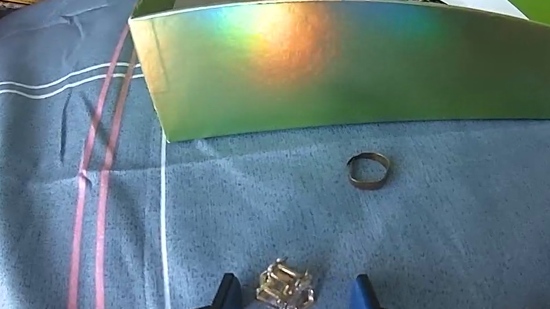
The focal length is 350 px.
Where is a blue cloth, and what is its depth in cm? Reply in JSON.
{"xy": [220, 215], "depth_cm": 14.5}
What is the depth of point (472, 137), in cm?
17.5
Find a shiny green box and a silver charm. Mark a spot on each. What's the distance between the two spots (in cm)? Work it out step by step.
Shiny green box: at (350, 54), depth ≈ 13.5 cm
Silver charm: at (285, 289), depth ≈ 12.3 cm
Gap in the image plane ≈ 9.7 cm
Depth gap = 13.5 - 12.3 = 1.2 cm
Total distance = √(gap in the image plane² + depth gap²) = √(9.7² + 1.2²) = 9.8 cm
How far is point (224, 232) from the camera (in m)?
0.141
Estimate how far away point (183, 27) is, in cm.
11.3
